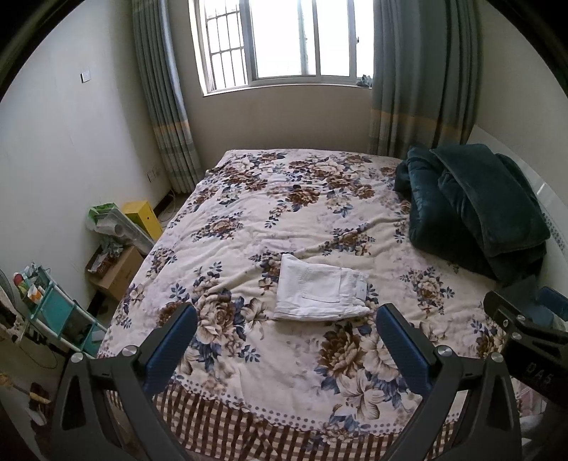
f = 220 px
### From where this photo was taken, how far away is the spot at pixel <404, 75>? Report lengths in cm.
Roughly 103.3 centimetres from the viewpoint.

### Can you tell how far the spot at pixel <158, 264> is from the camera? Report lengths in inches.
Approximately 34.4 inches.

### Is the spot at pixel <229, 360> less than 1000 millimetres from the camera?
Yes

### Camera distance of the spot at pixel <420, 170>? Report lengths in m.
Roughly 0.909 metres from the viewpoint.

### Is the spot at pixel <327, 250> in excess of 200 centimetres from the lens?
No

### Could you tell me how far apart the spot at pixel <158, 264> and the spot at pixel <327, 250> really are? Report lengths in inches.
It comes to 29.8 inches.

